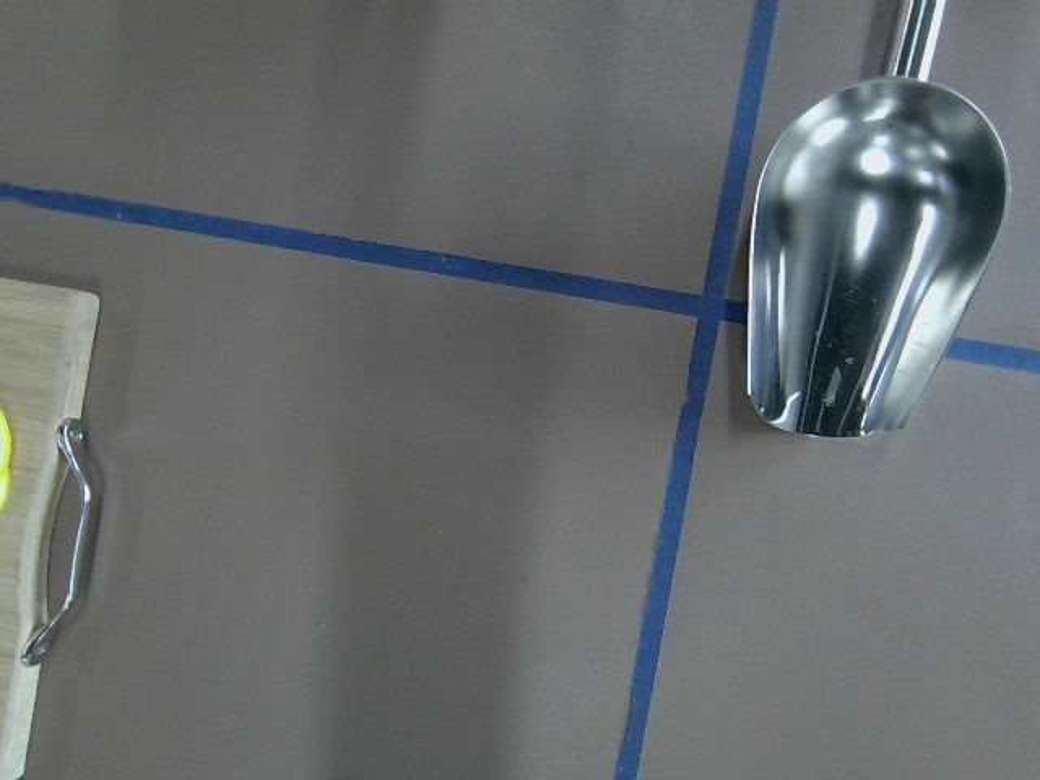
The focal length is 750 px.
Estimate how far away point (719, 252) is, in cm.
34.1
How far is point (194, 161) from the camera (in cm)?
36.1
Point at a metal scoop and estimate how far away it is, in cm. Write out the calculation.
Location: (879, 202)
Endpoints: (799, 430), (933, 49)
Apparent span = sqrt((933 - 799)**2 + (430 - 49)**2) = 404 px
True span ~ 17.8 cm
Distance = focal length * true span / apparent span = 750 * 17.8 / 404 = 33.0 cm
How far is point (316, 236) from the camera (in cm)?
35.6
